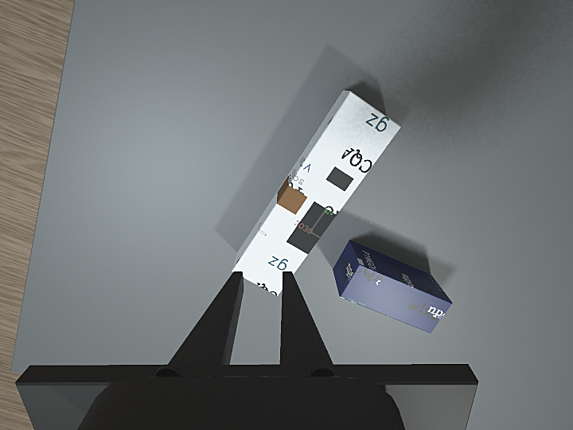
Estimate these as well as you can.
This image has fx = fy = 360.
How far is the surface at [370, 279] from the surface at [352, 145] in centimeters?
Around 11.6 centimeters
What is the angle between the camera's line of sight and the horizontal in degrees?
Around 70°
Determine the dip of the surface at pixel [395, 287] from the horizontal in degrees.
Around 0°
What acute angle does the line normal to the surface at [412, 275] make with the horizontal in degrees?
Around 0°
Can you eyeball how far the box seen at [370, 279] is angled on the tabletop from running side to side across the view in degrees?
Around 25°
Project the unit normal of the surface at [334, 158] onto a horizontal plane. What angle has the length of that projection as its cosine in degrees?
Around 90°
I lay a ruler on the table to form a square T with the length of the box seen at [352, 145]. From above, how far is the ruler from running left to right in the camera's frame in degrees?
Around 33°
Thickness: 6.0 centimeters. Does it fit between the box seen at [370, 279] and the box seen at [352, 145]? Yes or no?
No
